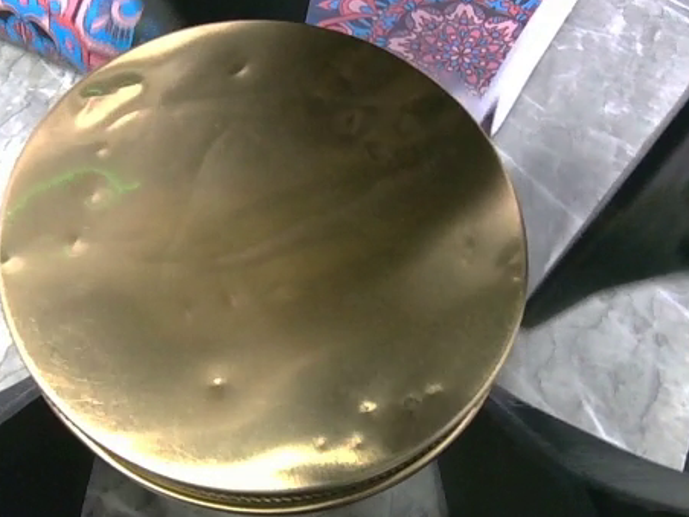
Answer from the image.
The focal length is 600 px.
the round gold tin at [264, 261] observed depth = 0.09 m
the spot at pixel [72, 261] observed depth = 0.08 m
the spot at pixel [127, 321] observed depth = 0.08 m
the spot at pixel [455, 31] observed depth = 0.22 m
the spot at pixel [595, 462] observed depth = 0.08 m
